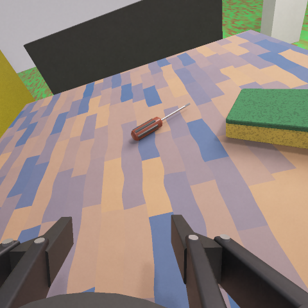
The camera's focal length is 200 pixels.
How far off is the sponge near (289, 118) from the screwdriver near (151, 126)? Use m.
0.161 m
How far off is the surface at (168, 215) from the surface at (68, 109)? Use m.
0.368 m
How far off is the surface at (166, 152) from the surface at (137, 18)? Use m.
0.580 m
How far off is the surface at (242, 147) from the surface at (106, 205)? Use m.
0.171 m
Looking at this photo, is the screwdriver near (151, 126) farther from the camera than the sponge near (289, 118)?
yes
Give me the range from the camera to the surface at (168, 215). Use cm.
19.8 cm
